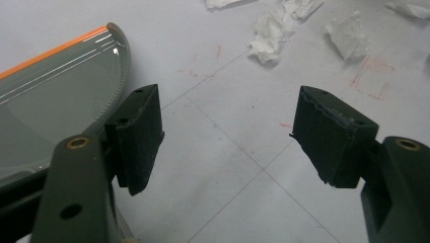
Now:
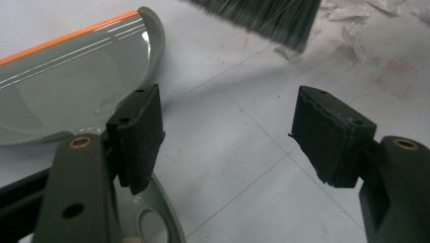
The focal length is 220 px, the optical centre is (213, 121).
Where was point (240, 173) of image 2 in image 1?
[215, 194]
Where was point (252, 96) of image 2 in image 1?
[225, 109]
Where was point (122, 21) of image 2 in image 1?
[90, 39]
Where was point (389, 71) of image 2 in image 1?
[365, 70]
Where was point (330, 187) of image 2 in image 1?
[306, 202]
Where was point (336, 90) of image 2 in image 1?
hidden
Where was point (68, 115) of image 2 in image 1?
[37, 146]
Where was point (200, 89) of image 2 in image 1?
[172, 106]
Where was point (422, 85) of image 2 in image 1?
[398, 83]
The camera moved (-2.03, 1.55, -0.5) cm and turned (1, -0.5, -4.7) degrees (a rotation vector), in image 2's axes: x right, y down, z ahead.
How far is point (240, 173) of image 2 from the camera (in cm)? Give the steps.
In image 1: (215, 194)
Lens distortion: small
Corrected for the turn = (215, 194) rotated by (-1, 0.5, 4.7) degrees = (211, 198)
Parallax in x = 211 - 240 = -29 px
Pixels from centre = 211 - 213 = -2 px
Depth = (focal length * move right - pixels from centre * move ahead) / parallax = (220 * (-2.03) - (-2) * (-0.5)) / (-29) = (-446.6 - 1) / (-29) = -447.6 / (-29) = 15.4 cm
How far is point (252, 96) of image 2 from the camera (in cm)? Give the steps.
In image 1: (225, 109)
Lens distortion: small
Corrected for the turn = (225, 109) rotated by (-1, 0.5, 4.7) degrees = (228, 114)
Parallax in x = 228 - 252 = -24 px
Pixels from centre = 228 - 213 = 15 px
Depth = (focal length * move right - pixels from centre * move ahead) / parallax = (220 * (-2.03) - 15 * (-0.5)) / (-24) = (-446.6 - (-7.5)) / (-24) = -439.1 / (-24) = 18.3 cm
